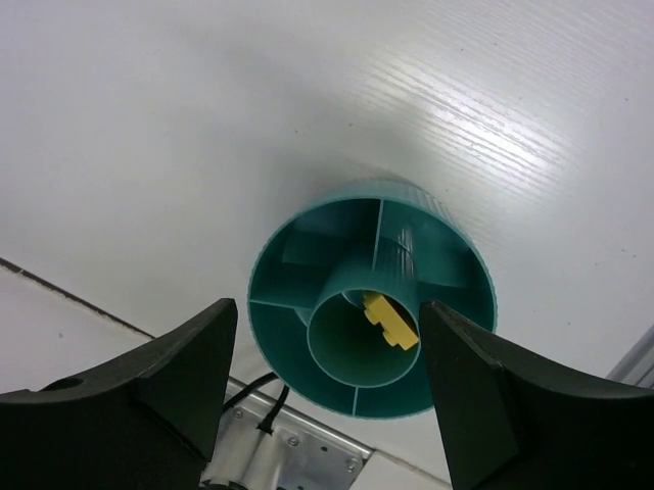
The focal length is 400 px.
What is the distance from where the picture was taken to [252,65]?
293 millimetres

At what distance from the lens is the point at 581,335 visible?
31.7 centimetres

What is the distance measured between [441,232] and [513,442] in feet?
0.73

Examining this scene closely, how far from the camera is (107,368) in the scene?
8.6 cm

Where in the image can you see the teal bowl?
(268, 256)

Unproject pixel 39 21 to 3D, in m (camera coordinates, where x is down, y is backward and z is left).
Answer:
(-0.177, -0.308, 0.228)

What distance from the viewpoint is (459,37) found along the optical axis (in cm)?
26.6

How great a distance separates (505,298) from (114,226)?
13.27 inches

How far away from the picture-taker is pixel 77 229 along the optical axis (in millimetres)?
361

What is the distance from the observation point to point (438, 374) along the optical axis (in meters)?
0.12

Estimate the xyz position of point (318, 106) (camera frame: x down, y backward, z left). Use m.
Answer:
(-0.105, -0.295, 0.012)

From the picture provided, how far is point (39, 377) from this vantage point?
41.9 cm

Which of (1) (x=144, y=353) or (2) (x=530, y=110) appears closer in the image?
(1) (x=144, y=353)

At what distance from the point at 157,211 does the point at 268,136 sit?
0.392 ft

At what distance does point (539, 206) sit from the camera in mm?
292

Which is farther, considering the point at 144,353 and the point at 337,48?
the point at 337,48

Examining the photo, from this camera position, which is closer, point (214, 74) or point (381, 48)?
point (381, 48)

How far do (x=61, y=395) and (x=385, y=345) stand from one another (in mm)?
203
